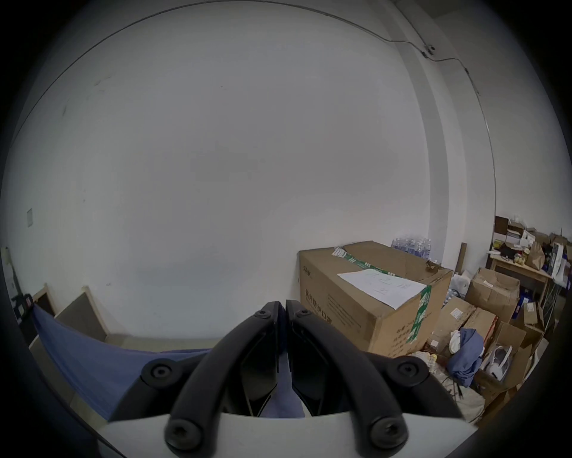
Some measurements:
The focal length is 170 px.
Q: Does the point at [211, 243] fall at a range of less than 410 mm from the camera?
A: No.
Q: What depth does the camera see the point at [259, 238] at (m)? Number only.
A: 0.868
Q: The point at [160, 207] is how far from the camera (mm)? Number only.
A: 697
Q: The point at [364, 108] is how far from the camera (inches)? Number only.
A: 35.3
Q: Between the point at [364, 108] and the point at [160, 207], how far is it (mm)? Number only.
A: 1396
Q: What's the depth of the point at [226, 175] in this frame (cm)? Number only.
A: 76.6
